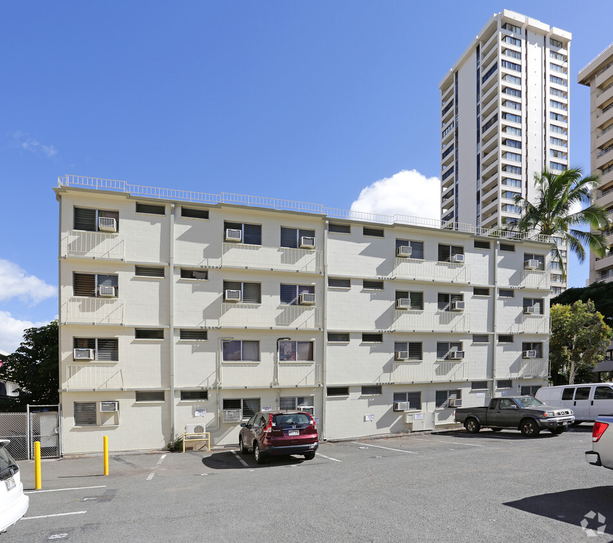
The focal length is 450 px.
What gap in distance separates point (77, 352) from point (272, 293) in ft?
26.6

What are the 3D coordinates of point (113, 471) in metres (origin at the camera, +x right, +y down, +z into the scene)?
(-5.97, 6.17, 13.82)

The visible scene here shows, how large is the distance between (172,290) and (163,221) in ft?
9.63

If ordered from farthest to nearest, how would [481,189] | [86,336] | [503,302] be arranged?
[481,189] → [503,302] → [86,336]

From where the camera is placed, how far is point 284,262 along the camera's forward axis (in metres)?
20.3

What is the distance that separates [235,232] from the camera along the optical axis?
19375mm

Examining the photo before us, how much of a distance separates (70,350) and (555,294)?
231ft

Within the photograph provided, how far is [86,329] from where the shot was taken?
1748 centimetres

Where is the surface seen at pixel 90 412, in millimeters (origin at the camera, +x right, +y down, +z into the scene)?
(-8347, 5453, 17266)

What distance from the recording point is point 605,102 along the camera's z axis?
60812 mm

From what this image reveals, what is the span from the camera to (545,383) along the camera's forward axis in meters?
26.0

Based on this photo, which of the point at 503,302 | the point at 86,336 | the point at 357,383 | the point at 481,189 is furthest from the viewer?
the point at 481,189

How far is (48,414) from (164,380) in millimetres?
4245

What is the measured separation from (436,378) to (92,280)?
1675cm

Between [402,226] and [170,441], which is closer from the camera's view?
[170,441]

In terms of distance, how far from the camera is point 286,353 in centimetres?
2011

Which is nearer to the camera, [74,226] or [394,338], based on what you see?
[74,226]

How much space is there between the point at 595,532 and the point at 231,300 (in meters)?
14.8

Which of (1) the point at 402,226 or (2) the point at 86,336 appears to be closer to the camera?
(2) the point at 86,336

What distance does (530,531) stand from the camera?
21.8ft

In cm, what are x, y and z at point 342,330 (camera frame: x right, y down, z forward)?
(169, 276, 2097)

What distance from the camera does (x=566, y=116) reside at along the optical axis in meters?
74.0

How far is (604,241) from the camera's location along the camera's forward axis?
95.2 ft
